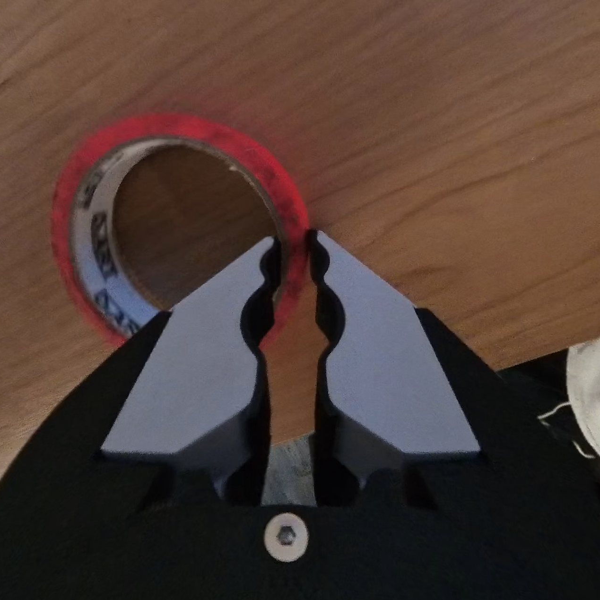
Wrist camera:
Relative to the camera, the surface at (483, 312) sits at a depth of 6.2 inches.
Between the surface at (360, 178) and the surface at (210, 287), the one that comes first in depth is the surface at (210, 287).
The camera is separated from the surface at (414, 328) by 3.6 inches.
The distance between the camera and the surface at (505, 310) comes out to 6.1 inches.
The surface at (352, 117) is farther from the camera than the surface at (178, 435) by 2.7 inches.
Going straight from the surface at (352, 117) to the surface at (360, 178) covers 0.9 inches.
